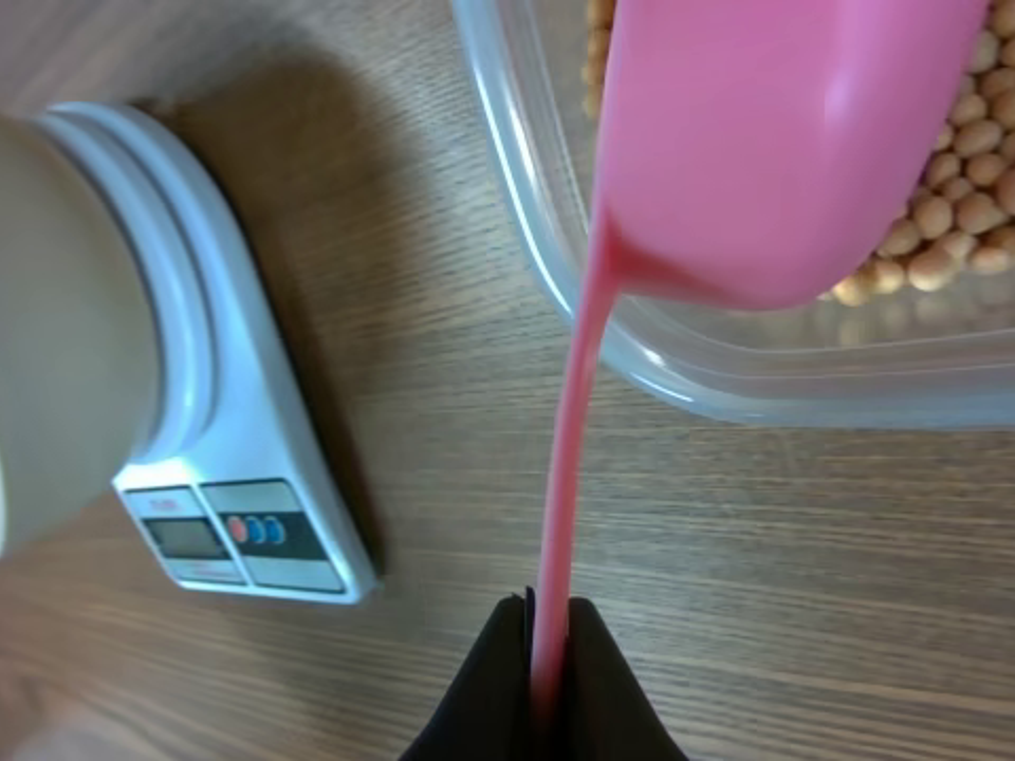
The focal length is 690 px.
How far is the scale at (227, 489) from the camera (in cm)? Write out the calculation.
Actual span ≈ 21.2 cm
Edge pixels: (77, 104), (269, 594)
Span in the image = √((269 - 77)² + (594 - 104)²) = 526 px
Distance = focal length × actual span / span in the image = 690 × 21.2 / 526 = 27.8 cm
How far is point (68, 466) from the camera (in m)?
0.22
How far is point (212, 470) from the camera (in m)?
0.29
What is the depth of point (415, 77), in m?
0.20
